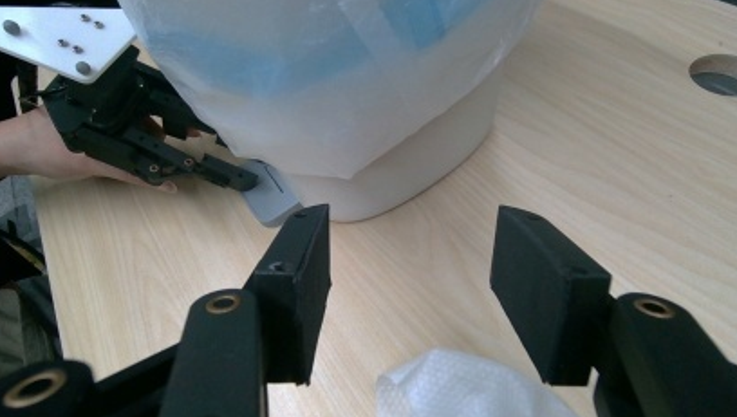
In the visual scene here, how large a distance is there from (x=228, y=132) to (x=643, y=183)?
0.873 feet

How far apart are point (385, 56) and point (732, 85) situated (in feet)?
1.06

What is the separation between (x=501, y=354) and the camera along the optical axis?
0.723ft

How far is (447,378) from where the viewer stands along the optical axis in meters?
0.19

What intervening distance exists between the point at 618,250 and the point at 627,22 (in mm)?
237

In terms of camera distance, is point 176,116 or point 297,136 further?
point 176,116

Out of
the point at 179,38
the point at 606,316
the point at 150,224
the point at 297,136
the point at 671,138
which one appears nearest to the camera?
the point at 606,316

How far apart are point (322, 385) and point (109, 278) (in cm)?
18.8

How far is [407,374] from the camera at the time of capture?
7.89 inches

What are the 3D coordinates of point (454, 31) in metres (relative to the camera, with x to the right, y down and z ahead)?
(0.035, -0.071, 0.156)

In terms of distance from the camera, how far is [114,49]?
21.9cm

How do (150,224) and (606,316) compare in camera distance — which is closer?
(606,316)

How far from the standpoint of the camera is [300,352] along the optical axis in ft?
0.25

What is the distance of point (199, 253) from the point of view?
294mm

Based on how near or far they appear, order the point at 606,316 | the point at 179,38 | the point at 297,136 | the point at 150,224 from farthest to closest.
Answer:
1. the point at 150,224
2. the point at 297,136
3. the point at 179,38
4. the point at 606,316

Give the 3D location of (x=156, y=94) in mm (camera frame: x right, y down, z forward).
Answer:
(-153, -82, 282)

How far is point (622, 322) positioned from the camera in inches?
2.49

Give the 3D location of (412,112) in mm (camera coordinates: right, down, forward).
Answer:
(21, -45, 185)

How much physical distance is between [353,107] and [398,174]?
0.09m

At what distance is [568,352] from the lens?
0.07 metres

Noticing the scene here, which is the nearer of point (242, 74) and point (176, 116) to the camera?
point (242, 74)

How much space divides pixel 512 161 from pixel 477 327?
5.03 inches

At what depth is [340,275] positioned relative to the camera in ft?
0.87
